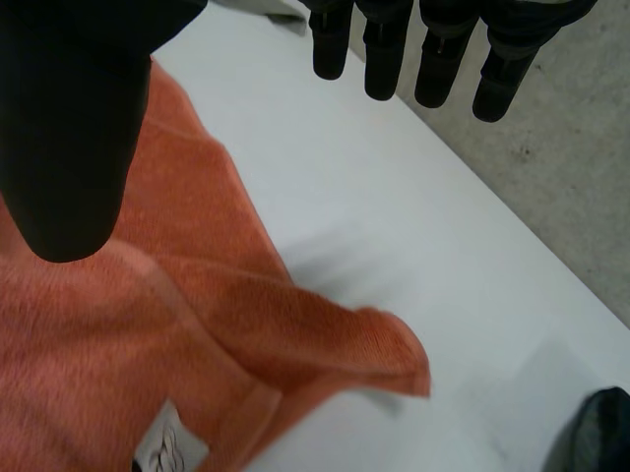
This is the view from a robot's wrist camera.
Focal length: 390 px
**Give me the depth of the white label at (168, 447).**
Close to 0.191 metres.

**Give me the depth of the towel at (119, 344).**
Close to 0.210 metres.

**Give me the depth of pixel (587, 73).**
Close to 0.508 metres.

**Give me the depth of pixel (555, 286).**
Close to 0.515 metres.

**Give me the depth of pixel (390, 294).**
Close to 0.347 metres.

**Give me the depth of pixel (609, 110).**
Close to 0.502 metres.

